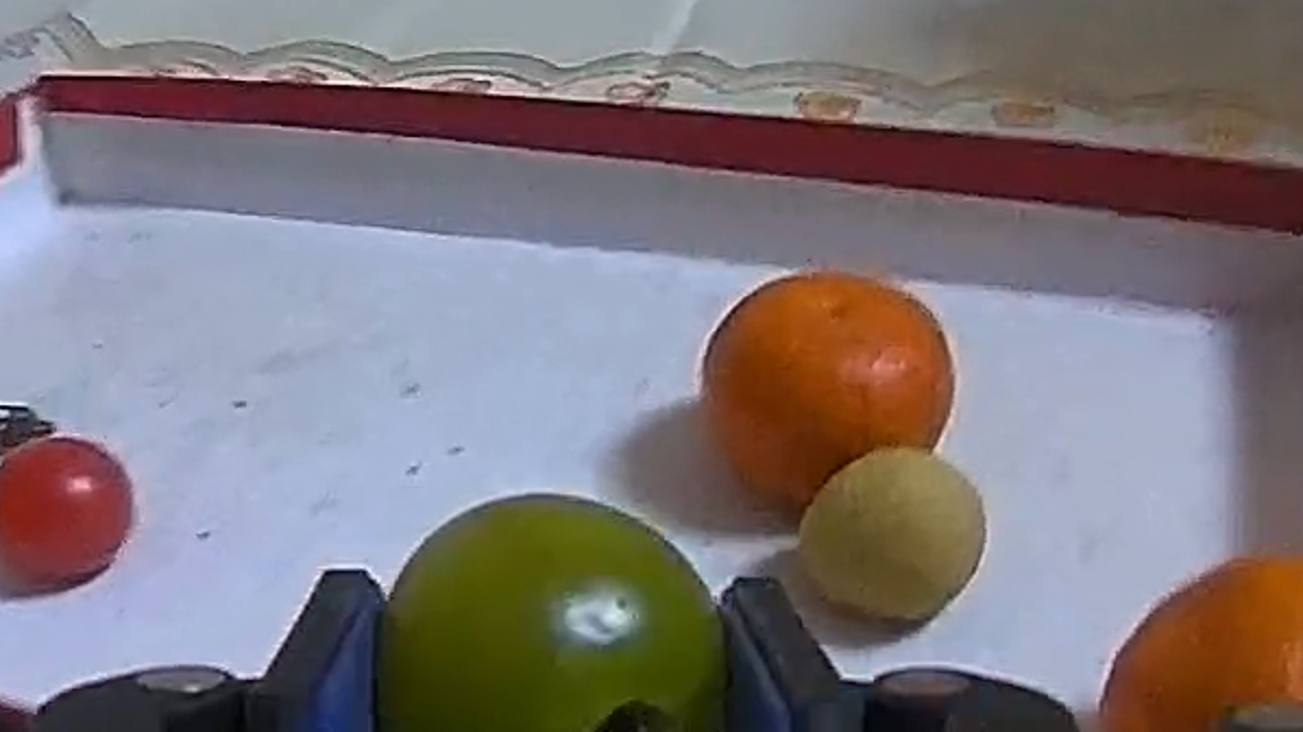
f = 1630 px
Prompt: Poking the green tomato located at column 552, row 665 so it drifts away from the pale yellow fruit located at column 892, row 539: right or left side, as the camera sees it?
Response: Right

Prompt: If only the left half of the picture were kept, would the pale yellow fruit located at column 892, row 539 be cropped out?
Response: Yes

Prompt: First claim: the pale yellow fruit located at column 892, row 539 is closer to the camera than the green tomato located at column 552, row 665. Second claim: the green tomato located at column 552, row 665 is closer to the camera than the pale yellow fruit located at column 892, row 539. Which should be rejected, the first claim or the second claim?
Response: The first claim

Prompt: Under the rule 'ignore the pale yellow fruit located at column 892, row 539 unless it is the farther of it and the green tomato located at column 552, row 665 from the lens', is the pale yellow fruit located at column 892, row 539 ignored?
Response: No

